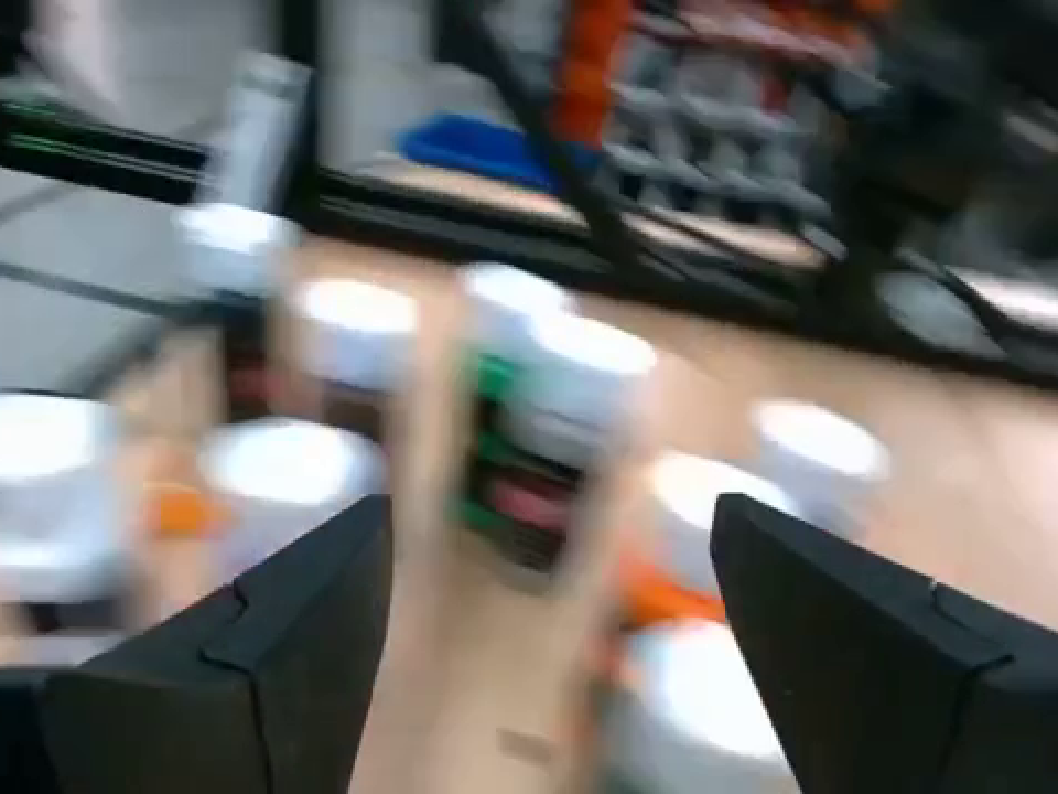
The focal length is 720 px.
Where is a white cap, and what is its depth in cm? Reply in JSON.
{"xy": [362, 316], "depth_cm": 21.1}
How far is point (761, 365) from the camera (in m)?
0.414
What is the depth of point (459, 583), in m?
0.258
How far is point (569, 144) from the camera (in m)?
0.416
